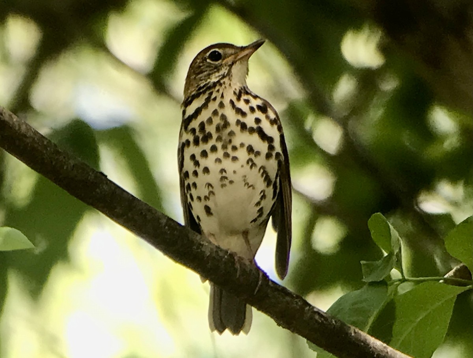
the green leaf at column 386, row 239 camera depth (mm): 620
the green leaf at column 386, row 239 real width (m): 0.028
